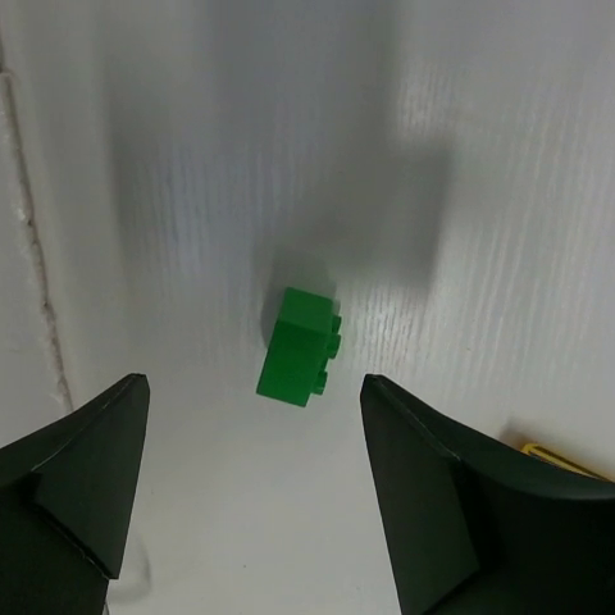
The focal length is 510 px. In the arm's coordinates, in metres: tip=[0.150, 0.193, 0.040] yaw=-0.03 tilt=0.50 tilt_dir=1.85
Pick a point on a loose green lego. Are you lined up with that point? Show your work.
Loose green lego: at (299, 346)
Spot straight below the gripper: (267, 346)
Error right in the image ≈ 0.011 m
Error up in the image ≈ 0.001 m
Image right, in the arm's axes = (cos(yaw), sin(yaw)) = (cos(-0.03), sin(-0.03)) = (1.000, -0.030)
Image up, in the arm's axes = (-sin(yaw), cos(yaw)) = (0.030, 1.000)
Move = error right × image right + error up × image up = 0.011 × (1.000, -0.030) + 0.001 × (0.030, 1.000) = (0.011, 0.001) m
New position = tip + move = (0.150, 0.193) + (0.011, 0.001) = (0.161, 0.194) m
Length of the move = √(0.011² + 0.001²) = 0.011 m
Lined up (within 0.02 m)? 0.011 < 0.02, so yes
